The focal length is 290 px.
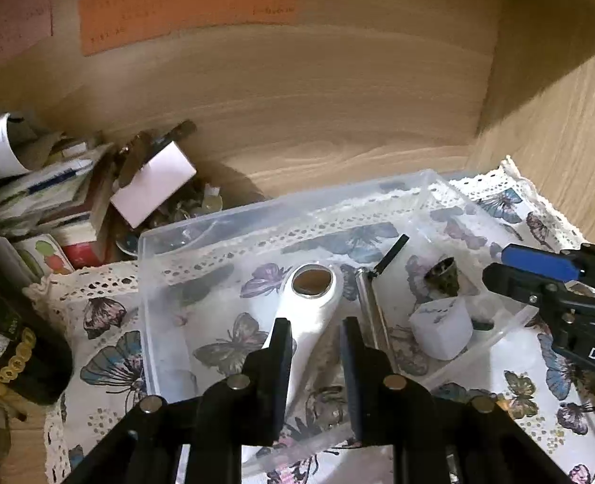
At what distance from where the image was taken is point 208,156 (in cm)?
28.8

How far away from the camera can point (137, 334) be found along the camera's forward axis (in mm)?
192

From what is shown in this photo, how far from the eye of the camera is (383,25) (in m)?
0.250

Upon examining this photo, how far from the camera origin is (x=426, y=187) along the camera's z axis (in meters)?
0.258

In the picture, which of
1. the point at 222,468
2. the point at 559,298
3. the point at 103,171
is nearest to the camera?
the point at 222,468

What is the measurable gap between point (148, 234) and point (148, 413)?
14.2 centimetres

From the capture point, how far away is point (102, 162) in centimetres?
19.7

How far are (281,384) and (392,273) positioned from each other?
0.194 meters

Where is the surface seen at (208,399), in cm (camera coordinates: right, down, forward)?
(-2.5, 4.3, 6.9)

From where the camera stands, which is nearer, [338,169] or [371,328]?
[371,328]

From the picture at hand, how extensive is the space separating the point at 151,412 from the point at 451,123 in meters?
0.470

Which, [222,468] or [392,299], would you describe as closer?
[222,468]

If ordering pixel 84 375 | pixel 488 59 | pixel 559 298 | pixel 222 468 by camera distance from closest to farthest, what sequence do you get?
pixel 222 468, pixel 559 298, pixel 84 375, pixel 488 59

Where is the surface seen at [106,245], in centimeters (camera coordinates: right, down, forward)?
(-15.5, 0.1, 20.0)

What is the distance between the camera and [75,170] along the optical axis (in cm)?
15.1

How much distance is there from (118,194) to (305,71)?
213 mm

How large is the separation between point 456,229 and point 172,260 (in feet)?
0.809

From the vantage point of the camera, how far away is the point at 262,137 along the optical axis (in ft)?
0.978

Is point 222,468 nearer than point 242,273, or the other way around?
point 222,468

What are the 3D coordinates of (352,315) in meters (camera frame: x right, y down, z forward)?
(0.043, 0.057, 0.219)

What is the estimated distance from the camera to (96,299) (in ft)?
0.641

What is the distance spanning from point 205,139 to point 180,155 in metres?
0.074

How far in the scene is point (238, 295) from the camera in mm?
233
